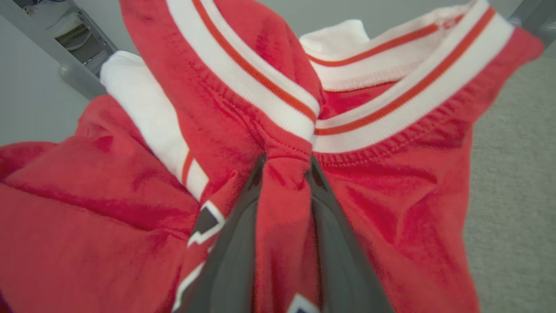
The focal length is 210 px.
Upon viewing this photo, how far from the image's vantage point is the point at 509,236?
0.314 feet

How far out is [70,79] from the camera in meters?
0.413

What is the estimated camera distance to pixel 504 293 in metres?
0.085

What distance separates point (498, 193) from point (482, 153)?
24 mm

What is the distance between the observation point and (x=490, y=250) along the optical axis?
0.308ft

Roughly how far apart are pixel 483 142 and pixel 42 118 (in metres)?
0.635

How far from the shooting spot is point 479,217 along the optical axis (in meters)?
0.102

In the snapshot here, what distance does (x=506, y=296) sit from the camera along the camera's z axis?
0.084 m

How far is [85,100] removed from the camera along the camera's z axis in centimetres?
45.2

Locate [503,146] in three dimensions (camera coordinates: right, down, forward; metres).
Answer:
(0.132, -0.002, 0.118)

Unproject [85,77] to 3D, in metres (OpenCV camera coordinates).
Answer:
(-0.412, -0.154, 0.437)

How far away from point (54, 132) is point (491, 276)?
0.638m

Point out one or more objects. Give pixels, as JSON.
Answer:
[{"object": "red garment", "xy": [391, 196]}]

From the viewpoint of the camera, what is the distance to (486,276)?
8.8 centimetres
